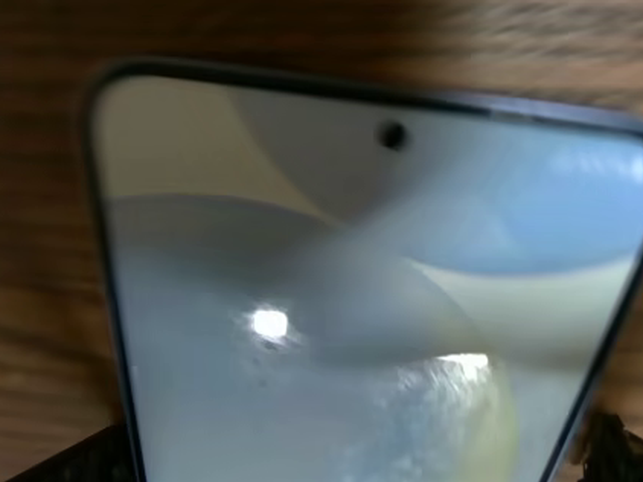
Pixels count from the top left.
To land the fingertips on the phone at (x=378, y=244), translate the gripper 0.1 inches right, 1.7 inches up and 0.1 inches back.
